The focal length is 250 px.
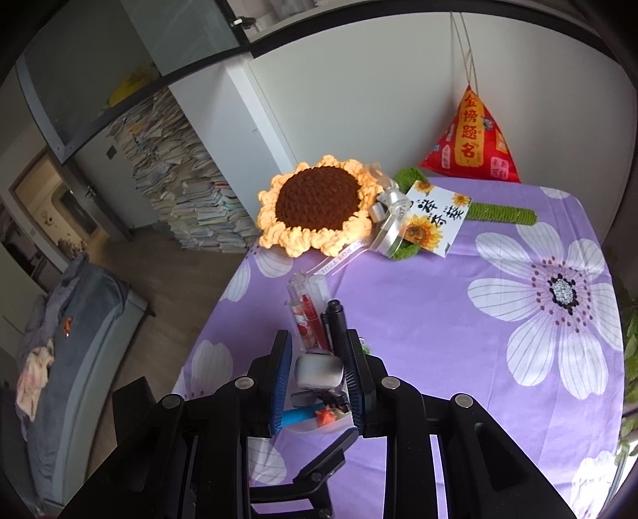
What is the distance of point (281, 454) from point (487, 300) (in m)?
0.269

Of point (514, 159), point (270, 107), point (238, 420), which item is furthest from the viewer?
point (270, 107)

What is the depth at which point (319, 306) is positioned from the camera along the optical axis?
0.144 m

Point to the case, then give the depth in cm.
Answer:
[319, 371], 11.3 cm

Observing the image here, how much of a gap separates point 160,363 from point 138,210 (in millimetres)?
1937

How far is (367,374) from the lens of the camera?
8.6cm

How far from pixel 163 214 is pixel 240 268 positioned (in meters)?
1.311

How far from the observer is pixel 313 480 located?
0.378 ft

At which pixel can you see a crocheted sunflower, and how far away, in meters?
(319,203), 0.315 meters

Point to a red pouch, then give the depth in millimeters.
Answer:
(471,139), 335 millimeters

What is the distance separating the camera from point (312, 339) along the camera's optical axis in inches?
5.98

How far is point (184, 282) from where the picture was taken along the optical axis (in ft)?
4.474

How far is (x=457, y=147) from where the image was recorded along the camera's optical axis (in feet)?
1.198

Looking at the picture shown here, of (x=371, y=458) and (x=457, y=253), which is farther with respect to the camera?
(x=457, y=253)

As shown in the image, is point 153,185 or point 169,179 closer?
point 169,179

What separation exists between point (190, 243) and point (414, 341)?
5.295 ft

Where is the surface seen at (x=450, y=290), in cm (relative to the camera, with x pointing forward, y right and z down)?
(24.6, 14.9, 2.0)

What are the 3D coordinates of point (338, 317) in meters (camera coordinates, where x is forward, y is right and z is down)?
(0.134, 0.012, 0.025)

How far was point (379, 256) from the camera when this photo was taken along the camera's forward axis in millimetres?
309

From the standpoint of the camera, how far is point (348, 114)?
1.652 ft
